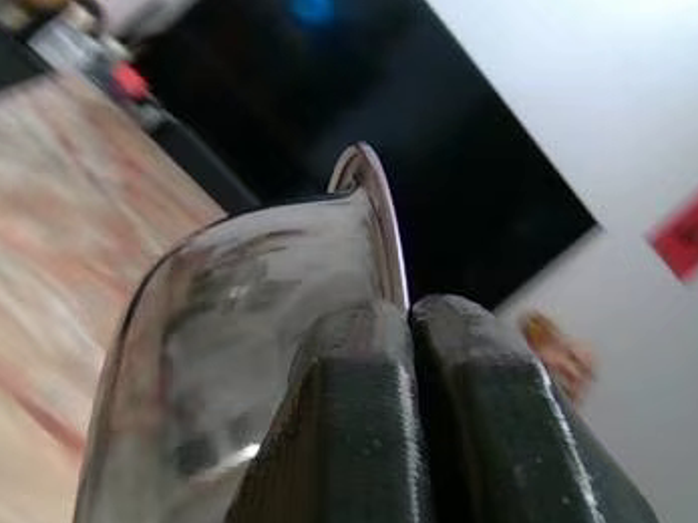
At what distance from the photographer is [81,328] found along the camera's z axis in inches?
22.22

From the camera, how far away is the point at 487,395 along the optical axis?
6.9cm

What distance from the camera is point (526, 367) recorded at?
7.2 centimetres

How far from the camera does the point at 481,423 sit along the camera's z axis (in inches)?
2.59

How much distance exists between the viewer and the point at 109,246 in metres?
0.721

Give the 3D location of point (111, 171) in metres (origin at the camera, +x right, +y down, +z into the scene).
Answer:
(-0.254, -0.095, 0.880)

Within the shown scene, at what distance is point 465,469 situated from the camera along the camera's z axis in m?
0.064

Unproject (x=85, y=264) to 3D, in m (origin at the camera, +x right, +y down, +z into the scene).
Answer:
(-0.209, 0.003, 0.652)

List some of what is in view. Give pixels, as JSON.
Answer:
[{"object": "steel bowl", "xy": [202, 369]}]

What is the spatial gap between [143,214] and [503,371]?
83.1 centimetres

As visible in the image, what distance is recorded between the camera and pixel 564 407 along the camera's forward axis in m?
0.070

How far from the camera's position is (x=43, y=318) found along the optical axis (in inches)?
20.91

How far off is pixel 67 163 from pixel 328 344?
77.2cm
